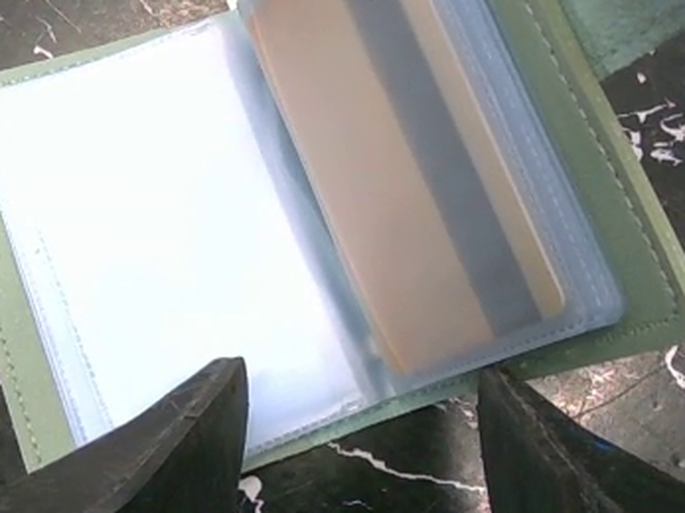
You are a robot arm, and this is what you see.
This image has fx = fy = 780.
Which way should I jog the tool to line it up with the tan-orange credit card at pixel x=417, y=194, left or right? Right
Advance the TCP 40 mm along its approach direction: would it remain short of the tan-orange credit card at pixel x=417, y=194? No
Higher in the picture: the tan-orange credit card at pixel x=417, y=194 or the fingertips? The tan-orange credit card at pixel x=417, y=194
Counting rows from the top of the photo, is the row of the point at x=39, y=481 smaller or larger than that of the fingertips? Larger
